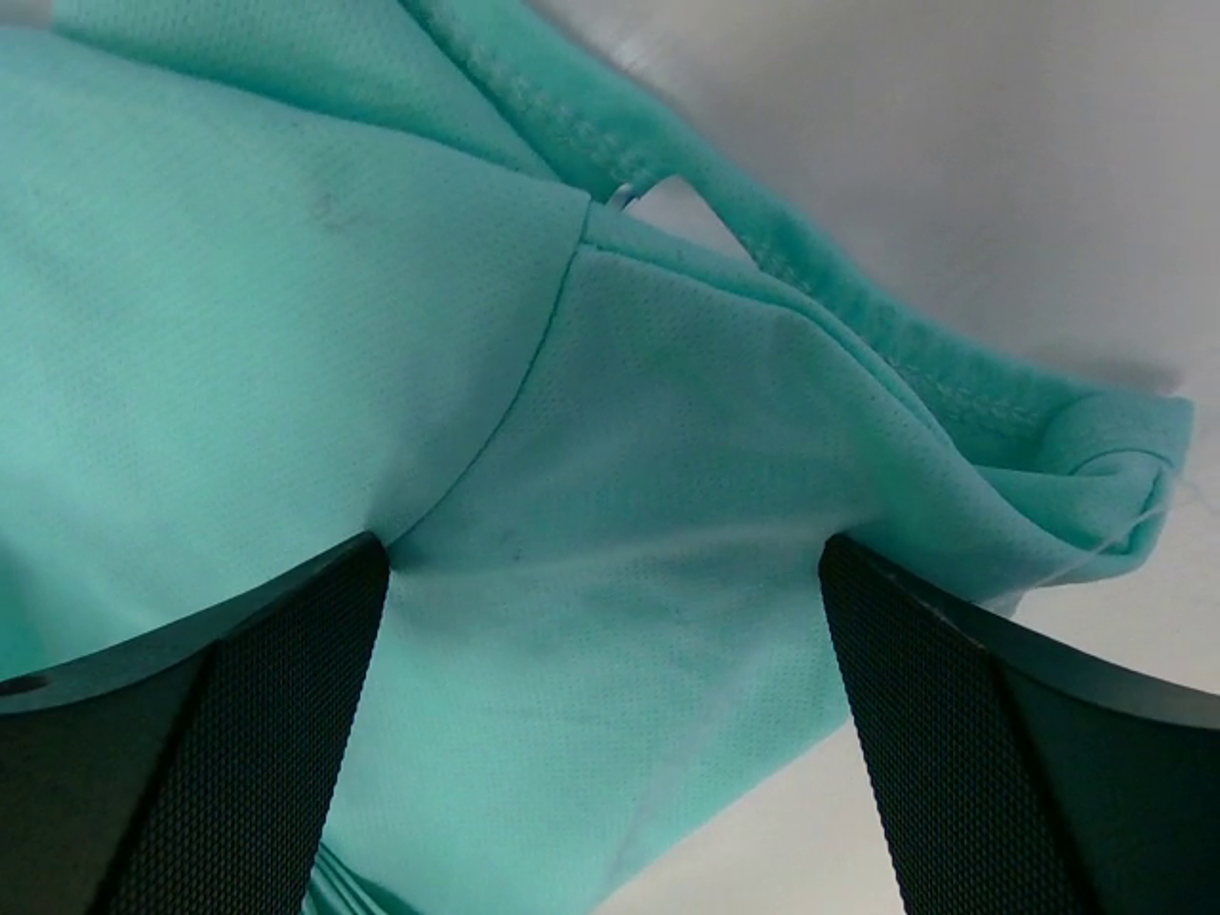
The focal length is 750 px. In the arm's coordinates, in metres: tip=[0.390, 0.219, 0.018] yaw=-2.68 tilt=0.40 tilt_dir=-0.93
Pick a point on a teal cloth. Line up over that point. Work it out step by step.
Teal cloth: at (328, 294)
Where the gripper would land: (598, 546)
Gap right in the picture ≈ -0.043 m
Gap up in the picture ≈ 0.052 m
Picture right, in the arm's axes = (cos(yaw), sin(yaw)) = (cos(-2.68), sin(-2.68)) = (-0.895, -0.445)
Picture up, in the arm's axes = (-sin(yaw), cos(yaw)) = (0.445, -0.895)
Move = gap right × picture right + gap up × picture up = -0.043 × (-0.895, -0.445) + 0.052 × (0.445, -0.895) = (0.062, -0.027) m
New position = tip + move = (0.390, 0.219) + (0.062, -0.027) = (0.452, 0.192) m
Distance to move = √(0.062² + (-0.027)²) = 0.068 m
Lined up before moving (within 0.02 m)? 0.068 ≥ 0.02, so no
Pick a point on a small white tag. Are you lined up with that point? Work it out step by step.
Small white tag: at (671, 208)
Where the gripper would land: (598, 546)
Gap right in the picture ≈ 0.011 m
Gap up in the picture ≈ 0.066 m
Picture right, in the arm's axes = (cos(yaw), sin(yaw)) = (cos(-2.68), sin(-2.68)) = (-0.895, -0.445)
Picture up, in the arm's axes = (-sin(yaw), cos(yaw)) = (0.445, -0.895)
Move = gap right × picture right + gap up × picture up = 0.011 × (-0.895, -0.445) + 0.066 × (0.445, -0.895) = (0.020, -0.064) m
New position = tip + move = (0.390, 0.219) + (0.020, -0.064) = (0.410, 0.155) m
Distance to move = √(0.020² + (-0.064)²) = 0.067 m
Lined up (within 0.02 m)? 0.067 ≥ 0.02, so no
